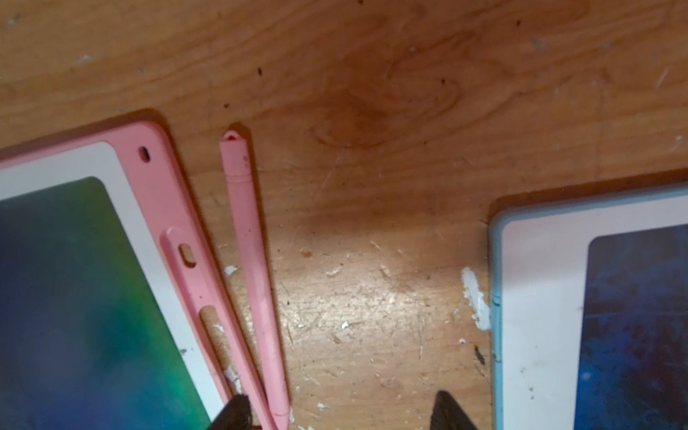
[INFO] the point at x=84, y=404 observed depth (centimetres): 14
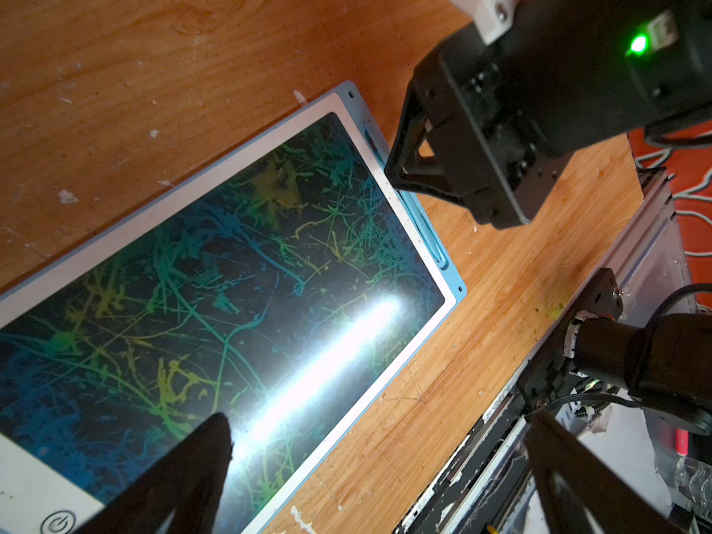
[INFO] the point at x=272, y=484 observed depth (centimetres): 21
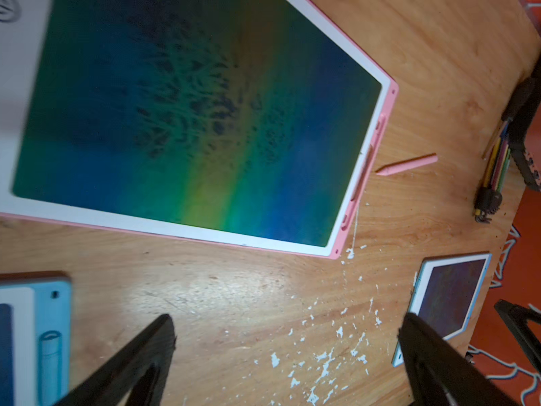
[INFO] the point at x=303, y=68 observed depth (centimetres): 18
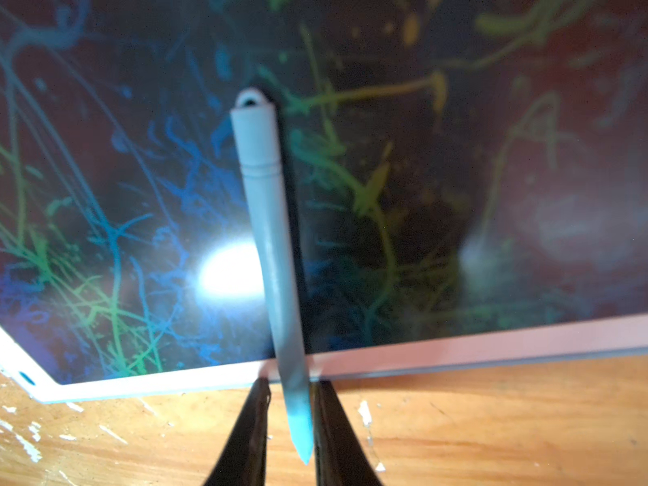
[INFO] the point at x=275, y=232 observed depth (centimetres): 6
